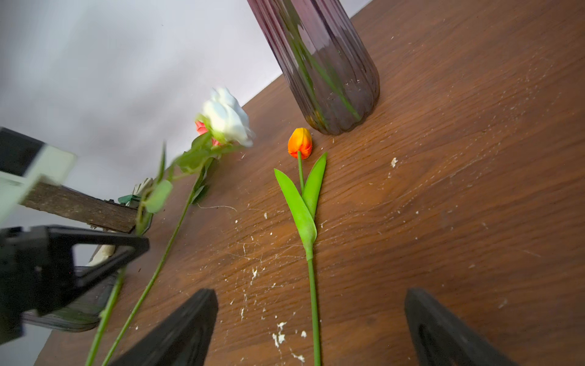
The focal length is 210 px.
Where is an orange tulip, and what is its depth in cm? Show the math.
Pixel: (300, 143)
Opposite edges: (288, 143), (312, 143)
Apparent size = 312 - 288 = 24 px
Physical size ~ 3.3 cm
Depth = focal length * physical size / apparent size = 210 * 3.3 / 24 = 28.9 cm
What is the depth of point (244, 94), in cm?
53.8
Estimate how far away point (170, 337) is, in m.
0.065
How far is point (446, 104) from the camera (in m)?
0.204
